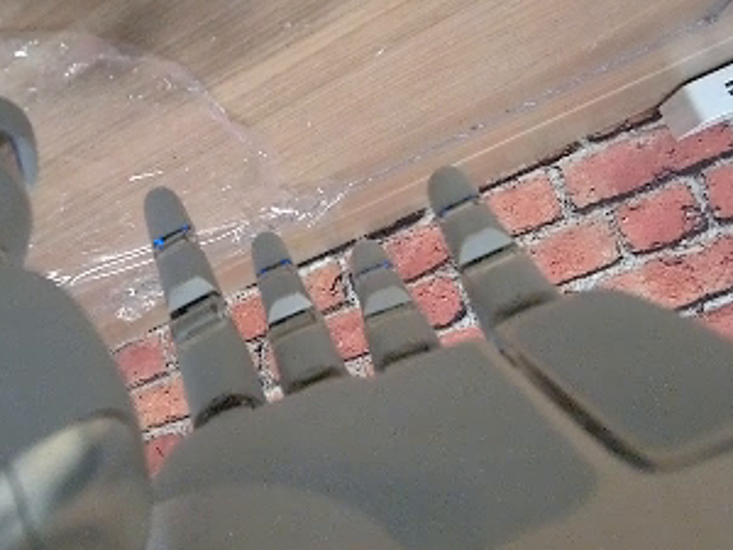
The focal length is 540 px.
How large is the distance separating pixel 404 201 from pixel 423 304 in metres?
0.154

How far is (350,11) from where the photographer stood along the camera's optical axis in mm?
234

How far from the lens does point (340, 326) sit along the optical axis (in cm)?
77.4

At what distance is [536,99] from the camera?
49.3cm

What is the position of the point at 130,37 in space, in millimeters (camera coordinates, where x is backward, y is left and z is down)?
(-181, 86, -80)

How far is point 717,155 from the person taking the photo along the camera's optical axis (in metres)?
0.754

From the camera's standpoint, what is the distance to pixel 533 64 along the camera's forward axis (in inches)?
16.16

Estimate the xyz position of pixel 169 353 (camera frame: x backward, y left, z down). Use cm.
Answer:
(-79.5, 30.4, 11.1)

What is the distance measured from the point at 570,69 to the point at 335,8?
0.937 ft

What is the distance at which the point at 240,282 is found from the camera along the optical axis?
0.727m

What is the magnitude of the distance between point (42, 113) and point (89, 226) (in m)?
0.141

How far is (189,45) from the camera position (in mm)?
202

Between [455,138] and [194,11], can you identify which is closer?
[194,11]

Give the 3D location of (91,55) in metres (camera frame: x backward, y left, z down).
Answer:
(-0.176, 0.098, -0.073)

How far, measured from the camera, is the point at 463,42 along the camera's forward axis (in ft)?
1.050

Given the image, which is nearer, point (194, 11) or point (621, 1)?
point (194, 11)

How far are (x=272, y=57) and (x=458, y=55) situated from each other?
0.442 ft

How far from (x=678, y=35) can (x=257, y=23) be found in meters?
0.406

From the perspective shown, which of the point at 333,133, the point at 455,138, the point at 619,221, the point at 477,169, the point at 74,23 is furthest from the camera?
the point at 619,221

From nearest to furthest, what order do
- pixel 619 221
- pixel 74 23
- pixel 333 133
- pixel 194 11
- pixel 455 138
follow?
pixel 74 23
pixel 194 11
pixel 333 133
pixel 455 138
pixel 619 221

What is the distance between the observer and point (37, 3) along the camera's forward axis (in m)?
0.146

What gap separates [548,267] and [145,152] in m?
0.598

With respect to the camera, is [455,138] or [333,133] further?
[455,138]
